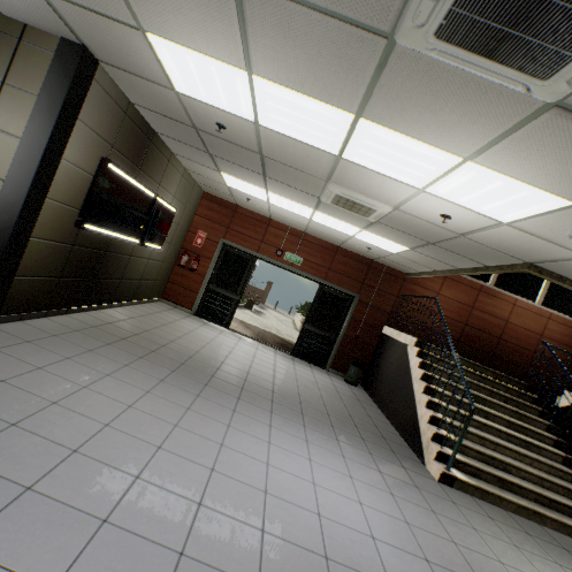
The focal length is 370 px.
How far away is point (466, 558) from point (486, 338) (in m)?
7.81

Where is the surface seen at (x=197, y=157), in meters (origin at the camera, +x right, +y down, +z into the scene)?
(-1.64, -2.36, 6.69)

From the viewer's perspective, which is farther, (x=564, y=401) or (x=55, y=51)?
(x=564, y=401)

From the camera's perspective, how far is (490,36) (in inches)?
73.1

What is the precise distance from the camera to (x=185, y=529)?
2.37 m

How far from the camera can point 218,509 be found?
270 cm

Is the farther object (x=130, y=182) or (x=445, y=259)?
(x=445, y=259)

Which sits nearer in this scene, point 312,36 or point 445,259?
point 312,36

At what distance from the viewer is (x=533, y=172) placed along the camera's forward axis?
2990 mm

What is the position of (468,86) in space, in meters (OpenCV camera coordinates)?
(1.13, -1.23, 2.34)

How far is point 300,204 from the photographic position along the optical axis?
280 inches

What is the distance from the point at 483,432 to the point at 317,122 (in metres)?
5.83

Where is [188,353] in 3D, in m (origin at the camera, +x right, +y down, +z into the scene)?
(-1.70, 1.17, 6.28)

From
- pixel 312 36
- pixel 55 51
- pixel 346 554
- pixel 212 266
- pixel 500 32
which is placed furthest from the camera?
pixel 212 266

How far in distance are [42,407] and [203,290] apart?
7249 millimetres

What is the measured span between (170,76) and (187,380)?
12.1 ft

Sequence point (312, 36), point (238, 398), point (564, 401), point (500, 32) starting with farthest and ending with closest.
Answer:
point (564, 401) → point (238, 398) → point (312, 36) → point (500, 32)

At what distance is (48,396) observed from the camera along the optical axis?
3207 mm

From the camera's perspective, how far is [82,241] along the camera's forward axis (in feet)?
17.4

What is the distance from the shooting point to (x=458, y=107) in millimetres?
2567

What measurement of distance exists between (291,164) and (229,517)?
4132 millimetres

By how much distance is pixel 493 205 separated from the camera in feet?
12.7

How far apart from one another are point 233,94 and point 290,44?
126cm
